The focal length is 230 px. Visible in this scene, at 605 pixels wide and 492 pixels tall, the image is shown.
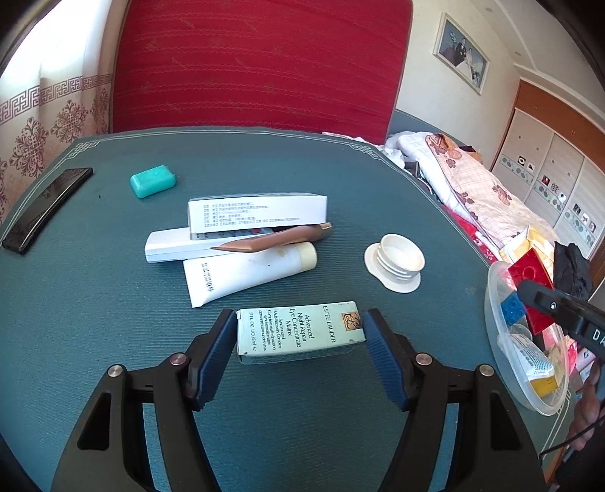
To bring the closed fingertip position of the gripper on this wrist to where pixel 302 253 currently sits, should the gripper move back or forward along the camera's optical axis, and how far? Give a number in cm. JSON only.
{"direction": "forward", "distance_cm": 5.1}

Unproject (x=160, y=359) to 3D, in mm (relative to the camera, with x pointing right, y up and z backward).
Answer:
(-85, -65, -116)

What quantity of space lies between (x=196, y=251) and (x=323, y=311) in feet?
0.341

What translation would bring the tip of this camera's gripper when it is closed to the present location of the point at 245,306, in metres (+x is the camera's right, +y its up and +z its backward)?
(-0.037, -0.003, -0.030)

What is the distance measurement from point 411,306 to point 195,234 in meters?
0.195

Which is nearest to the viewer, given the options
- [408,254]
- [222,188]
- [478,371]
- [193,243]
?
[478,371]

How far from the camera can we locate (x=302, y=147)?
0.428 metres

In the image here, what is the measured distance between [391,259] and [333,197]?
137mm

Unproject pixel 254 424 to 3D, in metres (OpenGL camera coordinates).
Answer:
(-0.024, -0.096, -0.104)

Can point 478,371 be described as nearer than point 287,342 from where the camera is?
Yes

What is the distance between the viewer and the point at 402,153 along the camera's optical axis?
141.5cm

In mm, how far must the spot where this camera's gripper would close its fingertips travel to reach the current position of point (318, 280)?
65

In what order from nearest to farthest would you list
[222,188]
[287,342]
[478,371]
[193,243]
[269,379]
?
[478,371]
[287,342]
[269,379]
[193,243]
[222,188]

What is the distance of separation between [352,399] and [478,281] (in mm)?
254

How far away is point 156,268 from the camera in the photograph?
161 mm

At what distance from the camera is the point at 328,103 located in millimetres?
1151

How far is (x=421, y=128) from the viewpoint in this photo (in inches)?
65.02

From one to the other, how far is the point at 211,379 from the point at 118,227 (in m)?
0.192

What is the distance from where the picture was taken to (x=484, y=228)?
1.021m

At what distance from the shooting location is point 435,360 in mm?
71

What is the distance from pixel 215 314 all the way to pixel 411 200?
1.194 ft

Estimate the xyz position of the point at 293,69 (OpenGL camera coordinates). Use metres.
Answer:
(-0.018, 0.968, -0.942)

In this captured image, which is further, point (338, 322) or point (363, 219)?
point (363, 219)

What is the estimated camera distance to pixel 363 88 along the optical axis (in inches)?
45.53

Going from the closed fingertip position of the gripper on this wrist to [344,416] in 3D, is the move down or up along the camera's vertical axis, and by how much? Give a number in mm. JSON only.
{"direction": "down", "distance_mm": 65}

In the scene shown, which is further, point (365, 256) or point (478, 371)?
point (365, 256)

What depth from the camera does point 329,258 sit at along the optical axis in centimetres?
21.4
